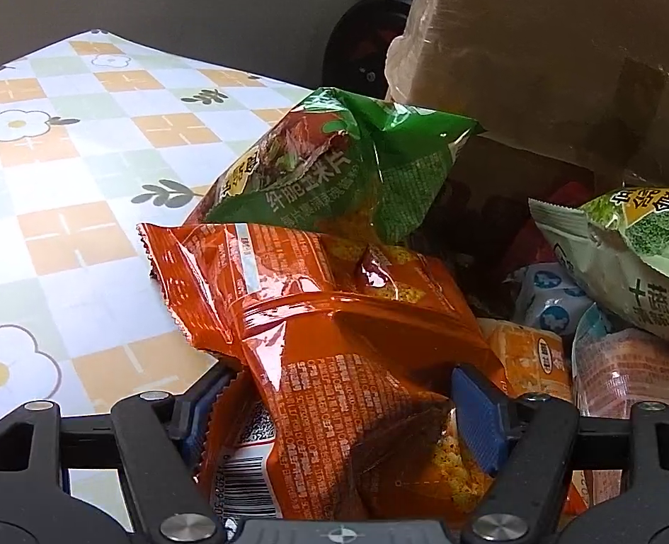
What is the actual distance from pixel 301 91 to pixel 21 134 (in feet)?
0.96

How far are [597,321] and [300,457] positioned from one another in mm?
188

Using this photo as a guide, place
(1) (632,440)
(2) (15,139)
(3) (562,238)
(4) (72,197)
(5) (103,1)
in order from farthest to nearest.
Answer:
(5) (103,1), (2) (15,139), (4) (72,197), (3) (562,238), (1) (632,440)

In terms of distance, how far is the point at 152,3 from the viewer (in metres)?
1.05

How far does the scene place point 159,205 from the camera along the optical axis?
312 mm

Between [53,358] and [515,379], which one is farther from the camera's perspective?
[515,379]

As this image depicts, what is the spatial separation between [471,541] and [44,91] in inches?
18.62

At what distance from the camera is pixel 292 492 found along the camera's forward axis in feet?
0.36

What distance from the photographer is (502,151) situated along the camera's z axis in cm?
28.8

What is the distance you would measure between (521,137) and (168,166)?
0.23 meters

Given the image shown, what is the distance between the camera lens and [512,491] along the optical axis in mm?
69

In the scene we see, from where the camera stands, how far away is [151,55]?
1.727 feet

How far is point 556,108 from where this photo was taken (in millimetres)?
266

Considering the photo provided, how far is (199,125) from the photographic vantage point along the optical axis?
408mm

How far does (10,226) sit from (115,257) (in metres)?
0.07

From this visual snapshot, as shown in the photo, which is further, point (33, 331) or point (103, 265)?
point (103, 265)

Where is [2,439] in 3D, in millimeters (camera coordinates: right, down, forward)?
(-61, 31, 80)

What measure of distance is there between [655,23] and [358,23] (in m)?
1.21

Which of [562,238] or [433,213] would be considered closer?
[562,238]

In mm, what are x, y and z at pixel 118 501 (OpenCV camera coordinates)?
(-76, 81, 163)

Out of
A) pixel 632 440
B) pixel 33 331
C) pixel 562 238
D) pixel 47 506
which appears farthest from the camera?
pixel 562 238

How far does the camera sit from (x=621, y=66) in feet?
0.80

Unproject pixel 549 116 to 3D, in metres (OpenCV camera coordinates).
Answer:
(0.119, -0.086, 0.269)
